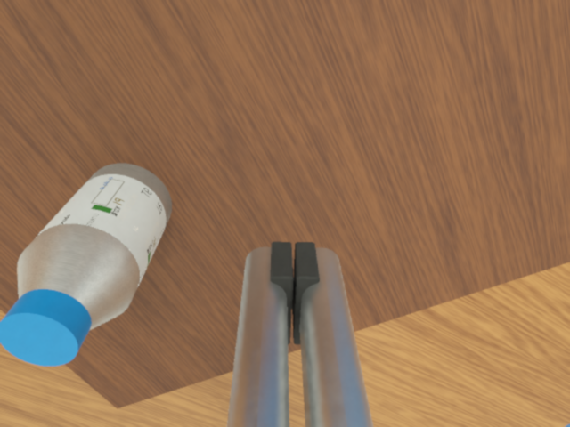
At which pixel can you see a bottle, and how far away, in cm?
(85, 264), 16.9 cm

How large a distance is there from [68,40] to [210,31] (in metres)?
0.071

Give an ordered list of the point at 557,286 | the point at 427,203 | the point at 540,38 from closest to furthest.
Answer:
the point at 540,38 < the point at 427,203 < the point at 557,286

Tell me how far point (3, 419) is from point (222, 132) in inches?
13.99

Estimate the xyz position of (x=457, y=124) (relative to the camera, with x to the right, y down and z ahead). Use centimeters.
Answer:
(9.5, -4.9, 22.4)

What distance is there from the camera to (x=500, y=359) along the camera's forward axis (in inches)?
12.89

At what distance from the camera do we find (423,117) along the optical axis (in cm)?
22.2

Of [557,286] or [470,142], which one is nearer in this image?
[470,142]

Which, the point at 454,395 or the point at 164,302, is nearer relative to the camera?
the point at 164,302

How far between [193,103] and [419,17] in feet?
0.399

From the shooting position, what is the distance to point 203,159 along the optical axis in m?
0.235

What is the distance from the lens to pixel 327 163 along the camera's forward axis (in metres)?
0.236

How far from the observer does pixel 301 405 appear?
36.0 centimetres

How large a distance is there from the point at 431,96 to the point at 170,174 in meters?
0.153

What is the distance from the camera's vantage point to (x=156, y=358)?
1.071 feet

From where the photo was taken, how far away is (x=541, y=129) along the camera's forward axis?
22.5 cm

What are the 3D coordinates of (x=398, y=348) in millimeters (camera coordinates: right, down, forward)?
(90, 107, 320)

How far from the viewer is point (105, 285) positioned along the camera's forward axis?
0.568 ft
